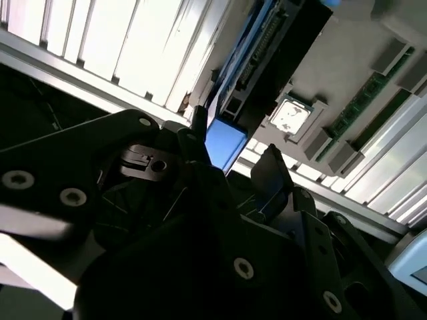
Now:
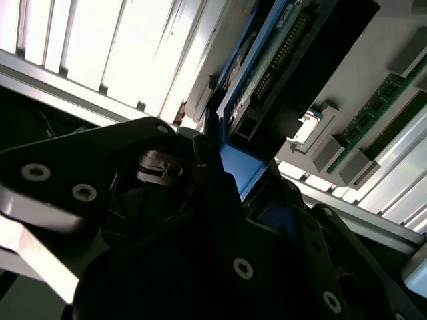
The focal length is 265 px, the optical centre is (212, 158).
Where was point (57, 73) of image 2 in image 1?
[75, 64]
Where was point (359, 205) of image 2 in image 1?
[346, 195]
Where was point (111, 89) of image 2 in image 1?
[122, 79]
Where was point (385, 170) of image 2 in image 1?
[370, 162]
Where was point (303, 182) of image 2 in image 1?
[295, 171]
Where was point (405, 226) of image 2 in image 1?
[389, 216]
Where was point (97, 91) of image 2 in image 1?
[109, 81]
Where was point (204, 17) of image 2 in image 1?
[208, 17]
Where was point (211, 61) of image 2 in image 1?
[213, 57]
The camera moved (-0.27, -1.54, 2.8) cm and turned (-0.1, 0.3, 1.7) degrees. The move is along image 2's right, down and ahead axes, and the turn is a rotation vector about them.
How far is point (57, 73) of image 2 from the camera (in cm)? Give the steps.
Match in image 1: (75, 64)
Lens distortion: small
Without the rotation = (75, 64) rotated by (0.1, -0.3, -1.7) degrees = (70, 67)
Disparity in x = 70 − 57 = 13 px
Pixels from centre = 70 − 212 = -142 px
Depth = (focal length × move right − pixels from centre × move ahead) ÷ disparity = (265 × (-0.27) − (-142) × 2.8) ÷ 13 = (-71.55 − (-397.6)) ÷ 13 = 326.05 ÷ 13 = 25.1 cm
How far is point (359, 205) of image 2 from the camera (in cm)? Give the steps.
Match in image 1: (346, 195)
Lens distortion: small
Without the rotation = (346, 195) rotated by (0.1, -0.3, -1.7) degrees = (345, 190)
Disparity in y = 190 − 205 = -15 px
Pixels from centre = 190 − 158 = 32 px
Depth = (focal length × move down − pixels from centre × move ahead) ÷ disparity = (265 × (-1.54) − 32 × 2.8) ÷ (-15) = (-408.1 − 89.6) ÷ (-15) = -497.7 ÷ (-15) = 33.2 cm
